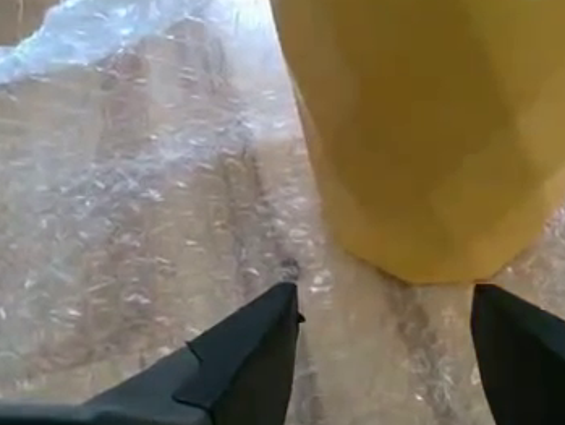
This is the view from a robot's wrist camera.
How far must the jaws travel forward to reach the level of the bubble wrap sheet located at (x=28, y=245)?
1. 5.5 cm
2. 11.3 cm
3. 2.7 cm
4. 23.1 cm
1
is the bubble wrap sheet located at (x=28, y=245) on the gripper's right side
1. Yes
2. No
2
